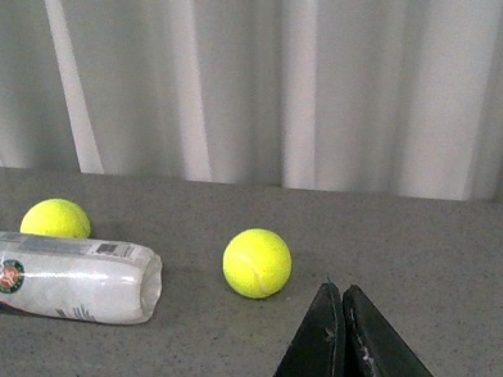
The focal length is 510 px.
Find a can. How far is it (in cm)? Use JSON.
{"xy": [104, 281], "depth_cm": 44.4}
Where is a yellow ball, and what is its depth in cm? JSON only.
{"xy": [255, 255], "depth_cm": 49.3}
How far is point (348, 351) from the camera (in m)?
0.084
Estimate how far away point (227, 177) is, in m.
0.732
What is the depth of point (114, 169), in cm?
74.0
